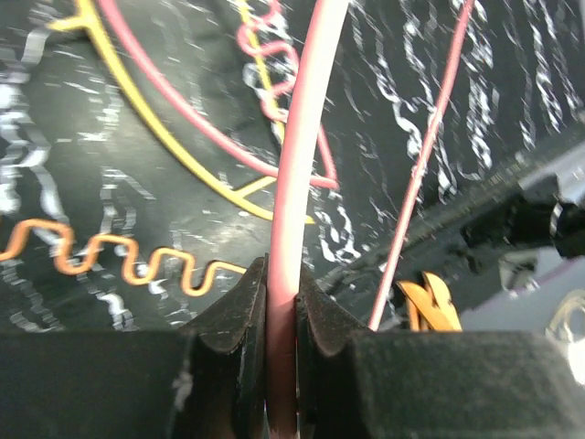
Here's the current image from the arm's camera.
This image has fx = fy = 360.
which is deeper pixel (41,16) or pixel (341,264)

pixel (341,264)

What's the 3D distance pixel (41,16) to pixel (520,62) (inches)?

21.2 inches

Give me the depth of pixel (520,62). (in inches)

18.6 inches

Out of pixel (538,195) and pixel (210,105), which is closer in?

pixel (210,105)

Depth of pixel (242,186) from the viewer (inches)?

12.7 inches

